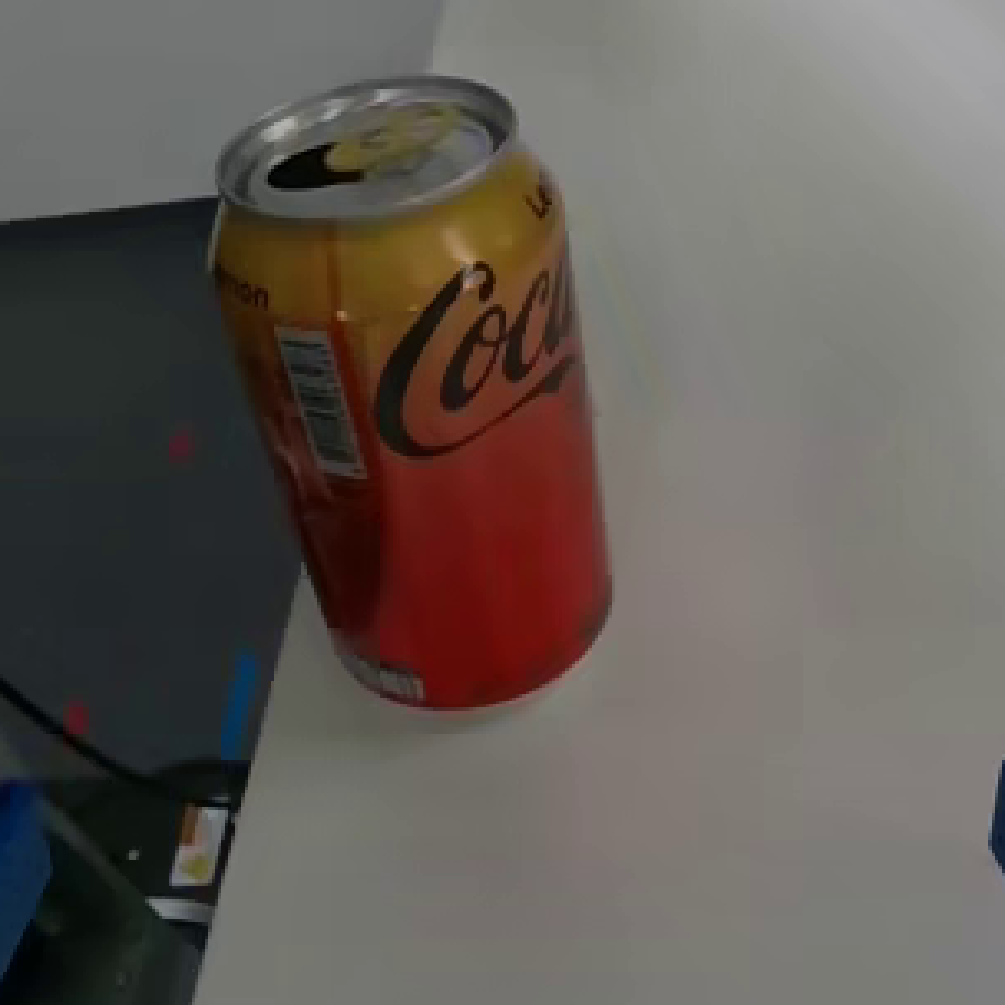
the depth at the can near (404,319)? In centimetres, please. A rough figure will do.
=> ~22 cm
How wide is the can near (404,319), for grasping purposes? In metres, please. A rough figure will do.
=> ~0.06 m
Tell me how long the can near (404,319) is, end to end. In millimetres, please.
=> ~132 mm
